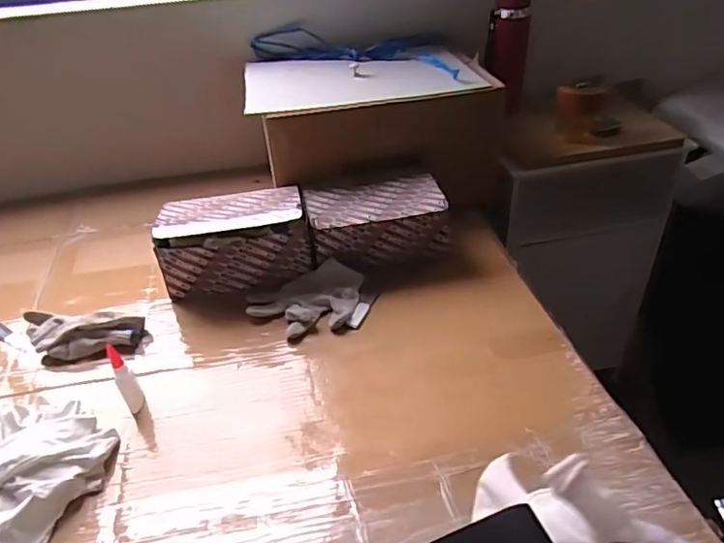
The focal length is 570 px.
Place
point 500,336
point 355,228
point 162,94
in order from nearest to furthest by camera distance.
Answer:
point 500,336, point 355,228, point 162,94

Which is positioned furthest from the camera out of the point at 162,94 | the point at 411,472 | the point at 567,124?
the point at 162,94

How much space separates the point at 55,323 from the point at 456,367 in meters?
0.602

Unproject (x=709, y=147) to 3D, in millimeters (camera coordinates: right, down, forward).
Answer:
(804, -286, 1314)

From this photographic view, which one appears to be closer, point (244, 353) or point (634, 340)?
point (244, 353)

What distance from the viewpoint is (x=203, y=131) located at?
4.928 feet

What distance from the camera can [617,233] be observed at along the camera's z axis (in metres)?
1.459

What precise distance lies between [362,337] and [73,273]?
55.1cm

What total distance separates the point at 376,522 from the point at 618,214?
1118 mm

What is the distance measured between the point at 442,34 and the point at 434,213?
49.6 centimetres

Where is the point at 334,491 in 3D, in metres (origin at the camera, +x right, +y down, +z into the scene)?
(-0.031, 0.248, 0.642)

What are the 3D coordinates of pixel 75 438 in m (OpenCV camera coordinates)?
(-0.347, 0.203, 0.688)

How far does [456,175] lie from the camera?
115.2 cm

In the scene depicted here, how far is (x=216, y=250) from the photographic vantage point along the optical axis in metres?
0.896

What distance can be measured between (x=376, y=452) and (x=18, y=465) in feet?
1.332

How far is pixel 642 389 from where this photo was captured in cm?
156.7

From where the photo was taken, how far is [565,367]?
0.778 m

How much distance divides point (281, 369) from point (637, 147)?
0.918m

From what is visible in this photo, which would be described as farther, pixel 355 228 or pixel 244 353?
pixel 355 228

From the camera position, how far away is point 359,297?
922 mm

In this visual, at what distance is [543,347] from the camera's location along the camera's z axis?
0.810 meters

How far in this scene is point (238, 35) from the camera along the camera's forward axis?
1.316 metres

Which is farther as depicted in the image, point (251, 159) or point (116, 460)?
point (251, 159)
